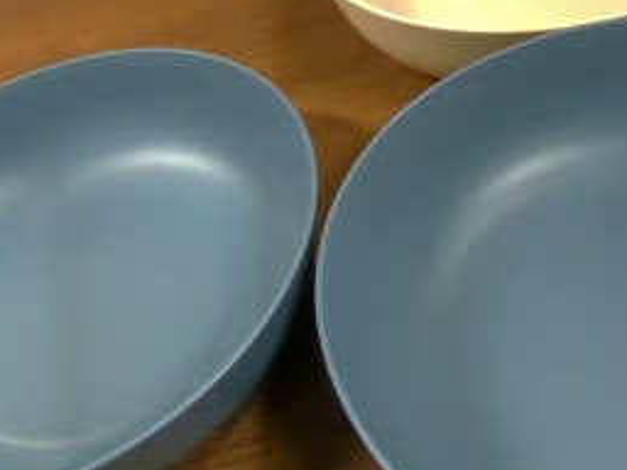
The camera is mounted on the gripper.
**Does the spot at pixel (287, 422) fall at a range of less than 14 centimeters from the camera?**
No.

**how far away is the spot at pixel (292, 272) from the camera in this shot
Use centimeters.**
23.9 centimeters or so.

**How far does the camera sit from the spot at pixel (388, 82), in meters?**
That's 0.355 meters.

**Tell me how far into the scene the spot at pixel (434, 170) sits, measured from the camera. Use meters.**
Roughly 0.273 meters from the viewpoint.

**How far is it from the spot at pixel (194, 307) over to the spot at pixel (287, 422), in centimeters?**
The distance is about 6.3 centimeters.

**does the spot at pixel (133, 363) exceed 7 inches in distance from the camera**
Yes.

